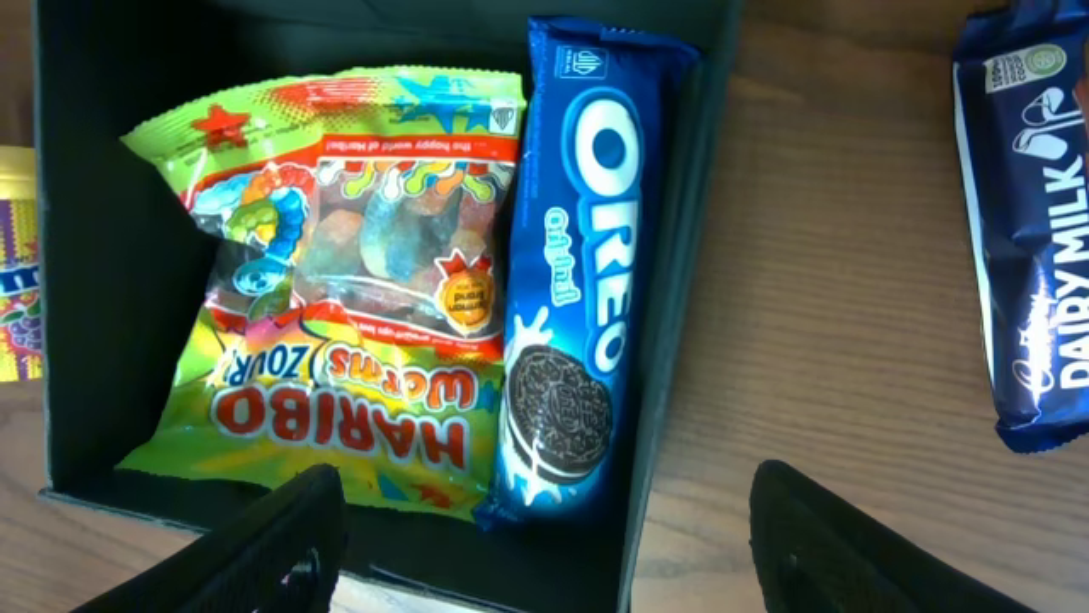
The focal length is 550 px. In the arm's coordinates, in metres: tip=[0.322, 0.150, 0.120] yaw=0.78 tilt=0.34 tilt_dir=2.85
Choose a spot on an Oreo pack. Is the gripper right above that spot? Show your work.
Oreo pack: pixel (574, 290)
Where the gripper would land: (584, 376)
Error right in the image ≈ -0.004 m
Error up in the image ≈ 0.028 m
Image right, in the arm's axes = (cos(yaw), sin(yaw)) = (cos(0.78), sin(0.78)) = (0.711, 0.703)
Image up, in the arm's axes = (-sin(yaw), cos(yaw)) = (-0.703, 0.711)
Move = error right · image right + error up · image up = -0.004 · (0.711, 0.703) + 0.028 · (-0.703, 0.711) = (-0.023, 0.017) m
Target = tip + move = (0.322, 0.150) + (-0.023, 0.017) = (0.299, 0.167) m
Length of the move = √((-0.023)² + 0.017²) = 0.029 m
Lined up (within 0.02 m)? 0.029 ≥ 0.02, so no
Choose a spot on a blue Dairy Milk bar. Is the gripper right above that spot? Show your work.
Blue Dairy Milk bar: pixel (1030, 222)
Where the gripper would land: (584, 376)
Error right in the image ≈ 0.136 m
Error up in the image ≈ 0.052 m
Image right, in the arm's axes = (cos(yaw), sin(yaw)) = (cos(0.78), sin(0.78)) = (0.711, 0.703)
Image up, in the arm's axes = (-sin(yaw), cos(yaw)) = (-0.703, 0.711)
Move = error right · image right + error up · image up = 0.136 · (0.711, 0.703) + 0.052 · (-0.703, 0.711) = (0.060, 0.133) m
Target = tip + move = (0.322, 0.150) + (0.060, 0.133) = (0.382, 0.283) m
Length of the move = √(0.060² + 0.133²) = 0.146 m
Lined up (within 0.02 m)? 0.146 ≥ 0.02, so no
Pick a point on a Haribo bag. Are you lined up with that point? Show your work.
Haribo bag: pixel (332, 290)
Where the gripper would land: (584, 376)
Error right in the image ≈ -0.100 m
Error up in the image ≈ 0.024 m
Image right, in the arm's axes = (cos(yaw), sin(yaw)) = (cos(0.78), sin(0.78)) = (0.711, 0.703)
Image up, in the arm's axes = (-sin(yaw), cos(yaw)) = (-0.703, 0.711)
Move = error right · image right + error up · image up = -0.100 · (0.711, 0.703) + 0.024 · (-0.703, 0.711) = (-0.088, -0.053) m
Target = tip + move = (0.322, 0.150) + (-0.088, -0.053) = (0.234, 0.097) m
Length of the move = √((-0.088)² + (-0.053)²) = 0.103 m
Lined up (within 0.02 m)? 0.103 ≥ 0.02, so no
